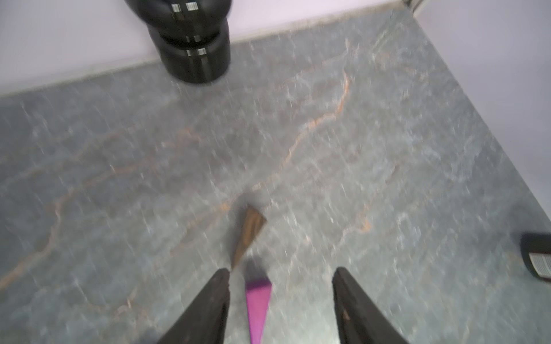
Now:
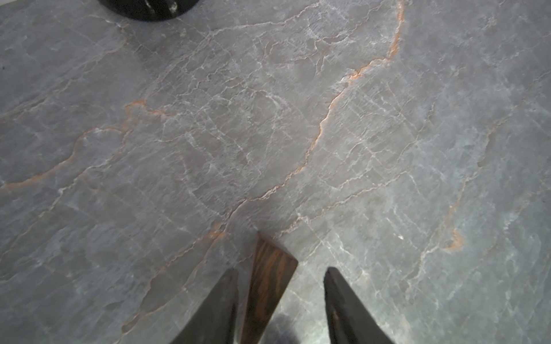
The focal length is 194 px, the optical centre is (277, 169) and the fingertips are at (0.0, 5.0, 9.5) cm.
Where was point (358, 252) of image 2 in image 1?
[304, 225]
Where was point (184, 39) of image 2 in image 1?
[214, 95]
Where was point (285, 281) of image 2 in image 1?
[259, 228]
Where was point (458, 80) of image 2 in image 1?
[379, 130]
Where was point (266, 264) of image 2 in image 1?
[250, 217]
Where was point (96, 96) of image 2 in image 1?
[163, 125]
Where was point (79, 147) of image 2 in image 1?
[153, 152]
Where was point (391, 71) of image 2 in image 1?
[336, 122]
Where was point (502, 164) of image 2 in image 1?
[401, 183]
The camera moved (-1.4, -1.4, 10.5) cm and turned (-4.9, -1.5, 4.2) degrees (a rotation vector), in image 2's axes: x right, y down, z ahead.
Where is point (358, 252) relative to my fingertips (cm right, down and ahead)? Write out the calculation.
Same point in image 1: (304, 225)
Lens distortion: small
Without the rotation = (304, 225) rotated by (4.9, 1.5, -4.2) degrees = (312, 205)
Shift in y = 205 - 252 = -47 px
Pixels from centre = 205 - 169 = 36 px
Depth = (focal length * move down - pixels from centre * move ahead) / shift = (194 * (-1.4) - 36 * 10.5) / (-47) = (-271.6 - 378) / (-47) = -649.6 / (-47) = 13.8 cm
Right of the camera: about 5.7 cm
Down from the camera: about 5.5 cm
Offset = (right, down, depth) - fingertips = (5.7, 5.5, 13.8) - (0.0, 5.0, 9.5) = (5.7, 0.5, 4.3) cm
Between the fingers? no
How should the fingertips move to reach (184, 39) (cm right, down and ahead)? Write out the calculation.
Same point in image 1: (214, 95)
Lens distortion: small
Without the rotation = (214, 95) rotated by (4.9, 1.5, -4.2) degrees = (211, 81)
Shift in y = 81 - 39 = 42 px
Pixels from centre = 81 - 169 = -88 px
Depth = (focal length * move down - pixels from centre * move ahead) / shift = (194 * (-1.4) - (-88) * 10.5) / 42 = (-271.6 - (-924)) / 42 = 652.4 / 42 = 15.5 cm
Right of the camera: about -7.5 cm
Down from the camera: about -9.8 cm
Offset = (right, down, depth) - fingertips = (-7.5, -9.8, 15.5) - (0.0, 5.0, 9.5) = (-7.5, -14.8, 6.0) cm
Between the fingers? no
